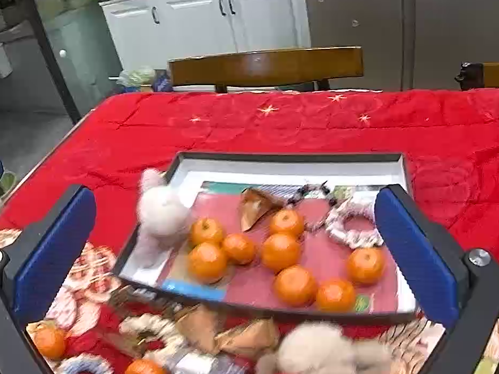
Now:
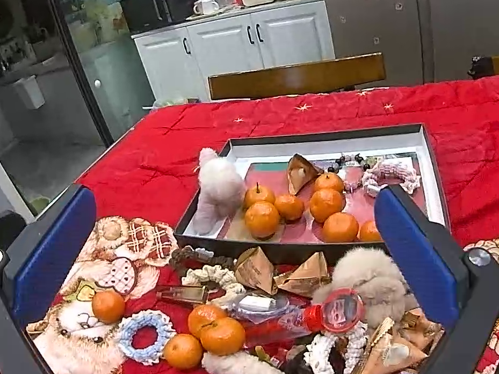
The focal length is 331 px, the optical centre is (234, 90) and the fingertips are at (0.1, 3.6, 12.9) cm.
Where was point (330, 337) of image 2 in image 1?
out of view
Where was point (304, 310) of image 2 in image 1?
out of view
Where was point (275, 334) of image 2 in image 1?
out of view
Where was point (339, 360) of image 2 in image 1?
out of view
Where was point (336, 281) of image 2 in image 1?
[281, 361]
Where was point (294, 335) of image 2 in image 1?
out of view
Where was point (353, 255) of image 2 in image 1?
[302, 335]
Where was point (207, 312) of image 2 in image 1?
[145, 369]
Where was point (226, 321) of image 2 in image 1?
out of view
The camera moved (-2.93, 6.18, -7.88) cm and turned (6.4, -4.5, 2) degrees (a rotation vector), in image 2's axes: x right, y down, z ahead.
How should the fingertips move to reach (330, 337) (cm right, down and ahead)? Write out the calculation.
Match in image 1: out of view, so can't triangulate
Depth ≈ 20.3 cm
Right of the camera ≈ 7.7 cm
Down from the camera ≈ 19.9 cm
Offset = (right, down, depth) − fingertips = (7.7, 19.9, 20.3) − (0.1, 3.6, 12.9) = (7.6, 16.3, 7.4) cm
Would closing now pinch that exact spot? no
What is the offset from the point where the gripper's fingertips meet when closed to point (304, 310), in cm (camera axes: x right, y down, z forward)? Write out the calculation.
Match in image 1: out of view, so can't triangulate
Depth ≈ 22.8 cm
Right of the camera ≈ 5.8 cm
Down from the camera ≈ 18.4 cm
Offset = (right, down, depth) − fingertips = (5.8, 18.4, 22.8) − (0.1, 3.6, 12.9) = (5.7, 14.8, 9.9) cm
Would closing now pinch that exact spot? no
